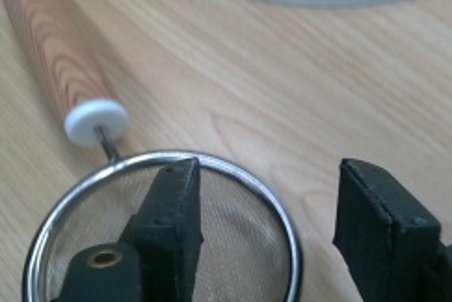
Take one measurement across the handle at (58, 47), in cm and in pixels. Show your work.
Real size ~ 2.0 cm
Endpoints: (31, 63), (80, 35)
Size in pixels = sqrt((80 - 31)**2 + (63 - 35)**2) = 56 px
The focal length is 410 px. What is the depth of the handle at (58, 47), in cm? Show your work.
Depth = focal length * real size / size in pixels = 410 * 2.0 / 56 = 14.6 cm
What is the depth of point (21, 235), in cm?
13.7
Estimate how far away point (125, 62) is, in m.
0.168
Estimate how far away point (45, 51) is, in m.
0.142
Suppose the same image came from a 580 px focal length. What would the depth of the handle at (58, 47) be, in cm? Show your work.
Depth = focal length * real size / size in pixels = 580 * 2.0 / 56 = 20.7 cm
